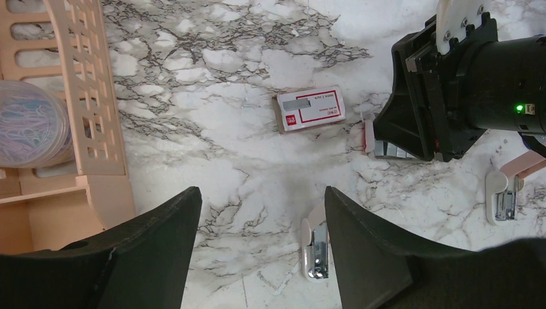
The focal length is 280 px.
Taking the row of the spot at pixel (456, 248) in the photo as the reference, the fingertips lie above it.
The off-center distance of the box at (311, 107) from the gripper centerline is 4.5 centimetres right.
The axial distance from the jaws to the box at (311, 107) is 13.5 centimetres.
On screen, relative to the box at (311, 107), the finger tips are lower.
